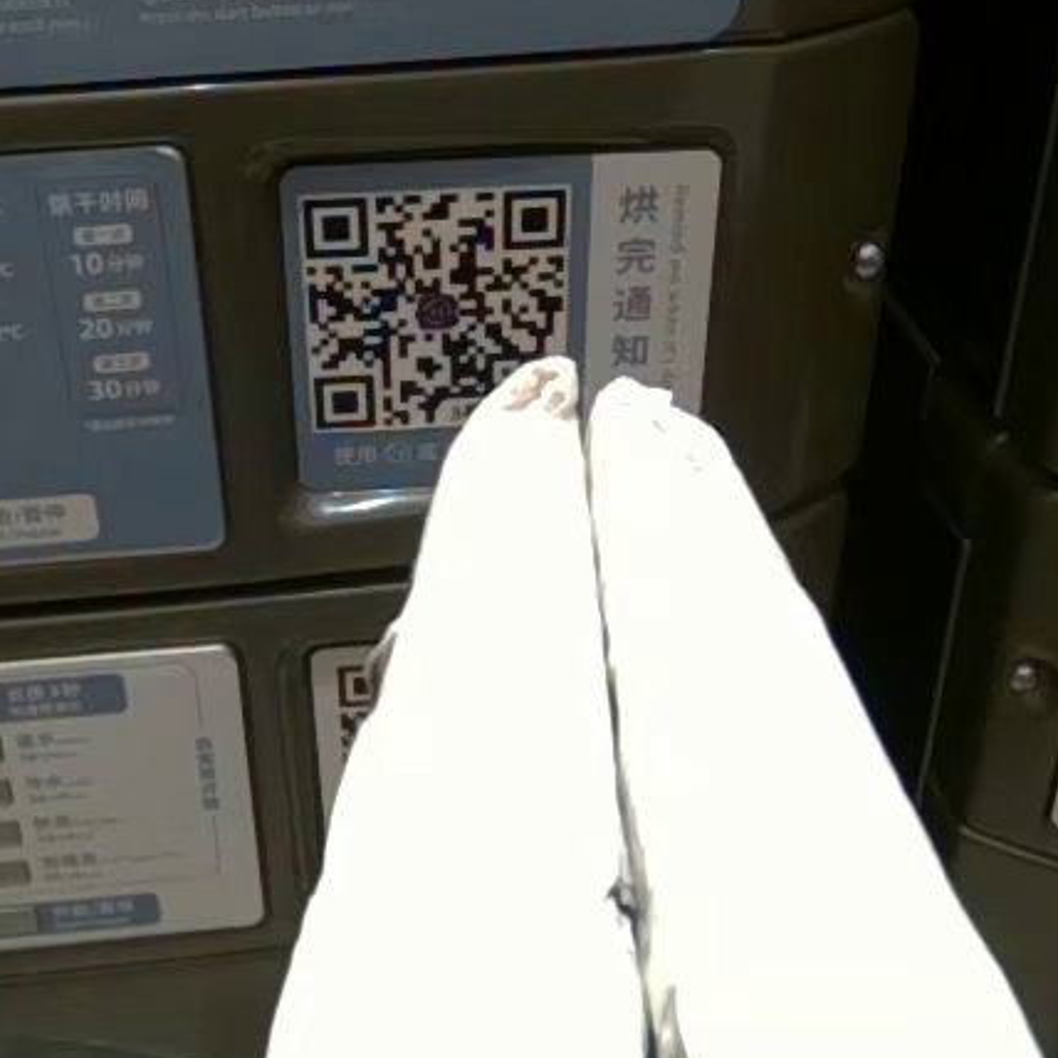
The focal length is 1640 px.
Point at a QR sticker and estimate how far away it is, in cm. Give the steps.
Position in the image: (438, 275)
Edge pixels: (308, 312), (567, 306)
Span in the image = √((567 - 308)² + (312 - 306)²) = 259 px
Actual span ≈ 6.1 cm
Depth = focal length · actual span / span in the image = 1640 · 6.1 / 259 = 38.6 cm
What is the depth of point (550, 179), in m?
0.368
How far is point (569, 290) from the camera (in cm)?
38.4
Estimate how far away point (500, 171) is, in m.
0.366
